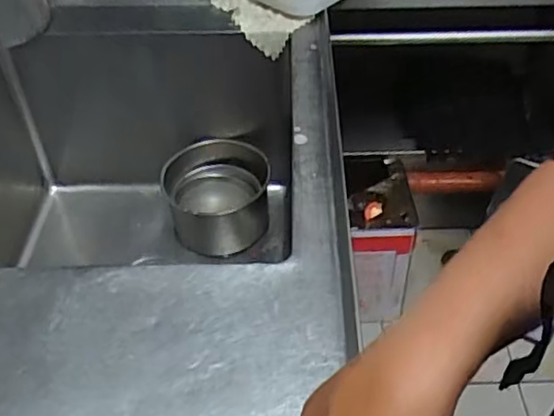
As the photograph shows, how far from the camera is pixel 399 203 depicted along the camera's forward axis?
142.0 centimetres

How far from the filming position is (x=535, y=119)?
5.660ft

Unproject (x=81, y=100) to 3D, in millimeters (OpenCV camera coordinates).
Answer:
(-357, -199, 1139)

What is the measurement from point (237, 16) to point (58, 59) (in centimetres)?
31.6

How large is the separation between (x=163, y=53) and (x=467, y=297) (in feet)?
2.755

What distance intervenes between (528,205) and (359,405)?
167 mm

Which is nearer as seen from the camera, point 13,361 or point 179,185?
point 13,361

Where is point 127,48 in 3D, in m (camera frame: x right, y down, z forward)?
(-0.255, -0.273, 1.057)

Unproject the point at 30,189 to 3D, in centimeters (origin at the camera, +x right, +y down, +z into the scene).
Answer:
(-49.6, -3.9, 126.5)

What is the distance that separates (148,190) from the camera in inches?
49.66

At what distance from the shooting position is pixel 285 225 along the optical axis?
52.22 inches

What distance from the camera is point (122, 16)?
1.122 meters

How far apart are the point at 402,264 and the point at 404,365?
116.2 cm

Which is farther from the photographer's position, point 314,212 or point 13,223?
point 13,223

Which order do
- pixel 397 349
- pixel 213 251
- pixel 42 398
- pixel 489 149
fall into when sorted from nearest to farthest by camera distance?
1. pixel 397 349
2. pixel 42 398
3. pixel 213 251
4. pixel 489 149

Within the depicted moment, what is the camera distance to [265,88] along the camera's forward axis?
111.8 cm

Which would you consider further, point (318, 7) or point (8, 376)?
point (318, 7)

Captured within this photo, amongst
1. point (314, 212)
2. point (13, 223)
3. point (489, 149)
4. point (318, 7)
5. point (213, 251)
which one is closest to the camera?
point (314, 212)

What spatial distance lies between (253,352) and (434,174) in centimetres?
112.1

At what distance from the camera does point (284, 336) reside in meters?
0.617

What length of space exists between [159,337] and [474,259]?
35.2cm

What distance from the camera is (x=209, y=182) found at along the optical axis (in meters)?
1.219

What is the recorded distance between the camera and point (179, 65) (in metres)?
1.083
